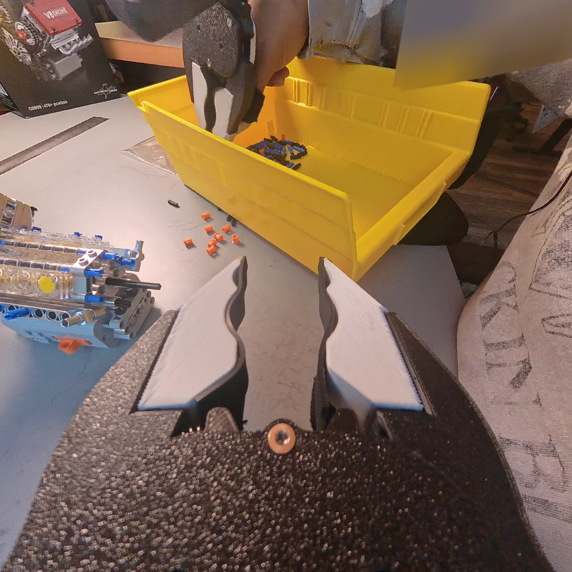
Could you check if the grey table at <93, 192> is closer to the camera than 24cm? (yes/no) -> no
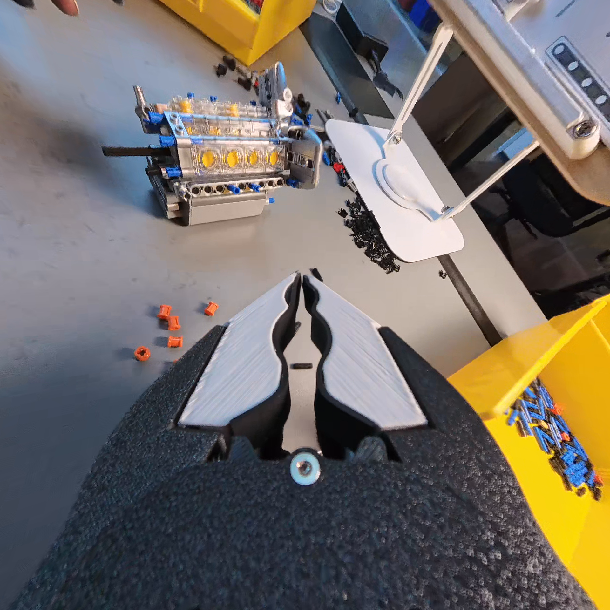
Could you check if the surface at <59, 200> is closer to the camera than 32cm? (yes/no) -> yes
